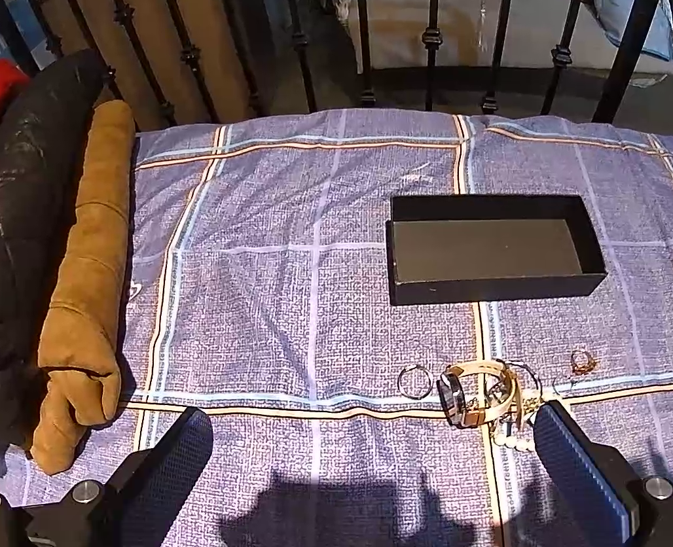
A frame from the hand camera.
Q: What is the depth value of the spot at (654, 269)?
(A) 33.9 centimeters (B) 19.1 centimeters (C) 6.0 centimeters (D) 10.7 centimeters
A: A
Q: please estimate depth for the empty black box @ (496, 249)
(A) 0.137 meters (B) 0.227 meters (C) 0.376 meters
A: C
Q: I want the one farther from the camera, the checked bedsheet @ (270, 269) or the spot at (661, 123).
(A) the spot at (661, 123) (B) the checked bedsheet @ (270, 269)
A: A
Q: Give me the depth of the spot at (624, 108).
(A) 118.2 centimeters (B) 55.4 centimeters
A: A
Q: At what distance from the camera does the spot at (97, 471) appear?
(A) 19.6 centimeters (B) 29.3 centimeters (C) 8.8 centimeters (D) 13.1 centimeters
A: B
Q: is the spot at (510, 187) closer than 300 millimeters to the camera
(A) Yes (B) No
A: B
